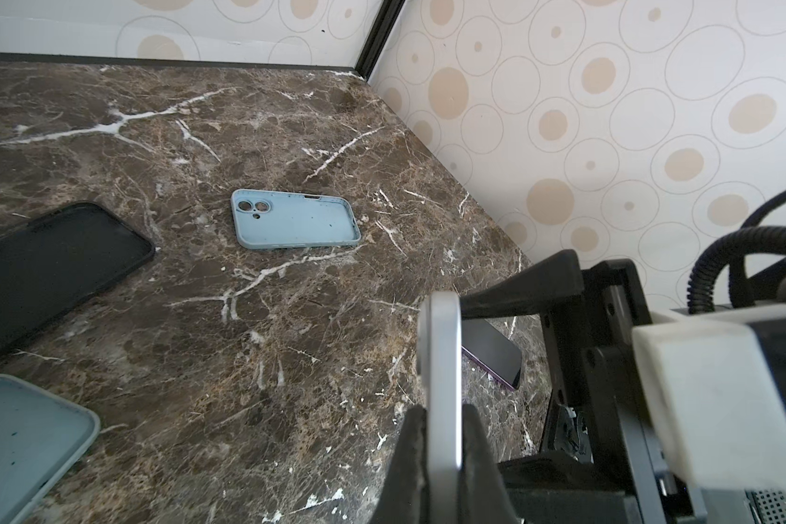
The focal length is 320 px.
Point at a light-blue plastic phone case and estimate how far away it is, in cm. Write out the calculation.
Pixel: (296, 219)
Opposite edges: (233, 219), (354, 219)
Size in the image = 354 - 233 = 121 px
Real size ≈ 15.0 cm
Depth = focal length × real size / size in the image = 320 × 15.0 / 121 = 39.7 cm
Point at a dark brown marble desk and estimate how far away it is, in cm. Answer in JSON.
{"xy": [237, 351], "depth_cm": 29.0}
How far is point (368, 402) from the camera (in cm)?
33.3
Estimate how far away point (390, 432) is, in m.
0.33
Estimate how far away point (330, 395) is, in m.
0.31
